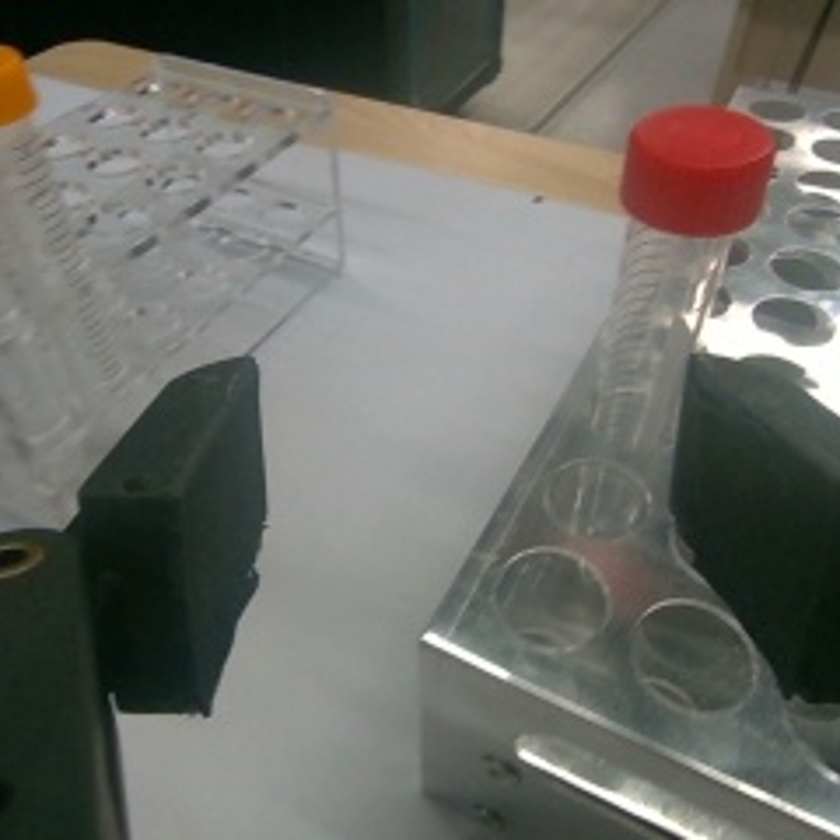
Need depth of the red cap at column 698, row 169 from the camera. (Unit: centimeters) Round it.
Maybe 10cm.

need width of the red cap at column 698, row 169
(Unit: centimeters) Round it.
Best guess: 2cm.

